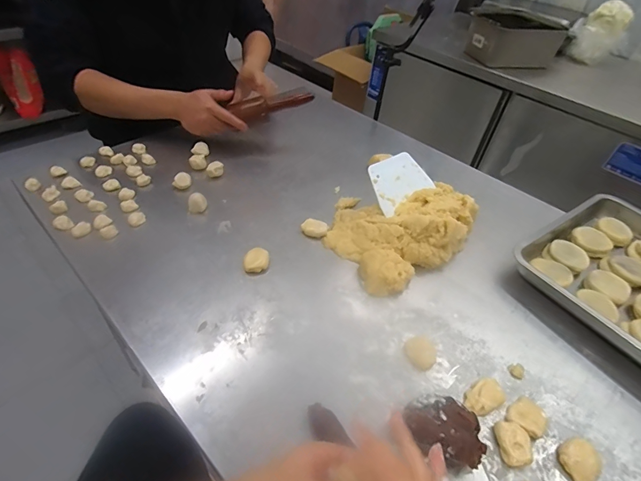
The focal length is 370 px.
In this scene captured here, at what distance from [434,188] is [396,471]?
531mm

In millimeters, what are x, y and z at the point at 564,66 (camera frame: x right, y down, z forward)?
(1044, -747, 1590)

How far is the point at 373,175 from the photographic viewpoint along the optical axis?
2.152ft

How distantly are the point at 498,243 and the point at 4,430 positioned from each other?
147.0 cm

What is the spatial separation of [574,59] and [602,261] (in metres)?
1.394

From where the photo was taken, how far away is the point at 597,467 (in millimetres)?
424

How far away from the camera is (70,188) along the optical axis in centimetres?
67.3

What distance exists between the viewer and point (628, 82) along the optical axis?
5.122 feet

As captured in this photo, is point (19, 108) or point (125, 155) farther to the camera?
point (19, 108)

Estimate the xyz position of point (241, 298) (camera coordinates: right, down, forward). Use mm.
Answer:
(-118, 87, 547)

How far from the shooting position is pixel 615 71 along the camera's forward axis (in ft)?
5.213

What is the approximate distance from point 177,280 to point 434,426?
0.401 metres

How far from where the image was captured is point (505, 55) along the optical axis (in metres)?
1.449

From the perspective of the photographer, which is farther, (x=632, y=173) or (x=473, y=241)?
(x=632, y=173)

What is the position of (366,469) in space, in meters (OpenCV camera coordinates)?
(0.033, 0.166, 0.270)

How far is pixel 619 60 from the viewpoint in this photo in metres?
1.614

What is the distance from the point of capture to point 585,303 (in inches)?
22.48

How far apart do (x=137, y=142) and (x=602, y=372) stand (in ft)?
3.043

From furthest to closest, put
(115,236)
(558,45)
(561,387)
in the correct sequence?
(558,45), (115,236), (561,387)

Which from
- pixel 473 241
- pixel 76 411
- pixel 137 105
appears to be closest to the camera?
pixel 473 241

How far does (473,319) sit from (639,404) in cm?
21.9

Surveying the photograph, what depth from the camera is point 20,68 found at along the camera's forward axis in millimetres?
1717

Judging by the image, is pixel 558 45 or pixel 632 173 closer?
pixel 632 173
